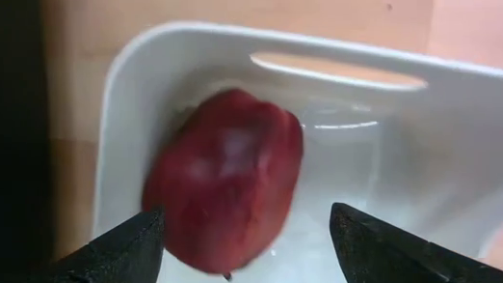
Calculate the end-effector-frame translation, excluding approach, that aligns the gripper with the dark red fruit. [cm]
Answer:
left 1.0 cm and up 0.5 cm
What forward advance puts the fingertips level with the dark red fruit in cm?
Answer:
1.4 cm
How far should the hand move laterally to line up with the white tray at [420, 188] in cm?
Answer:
right 9.2 cm
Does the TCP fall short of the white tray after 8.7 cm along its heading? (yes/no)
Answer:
no
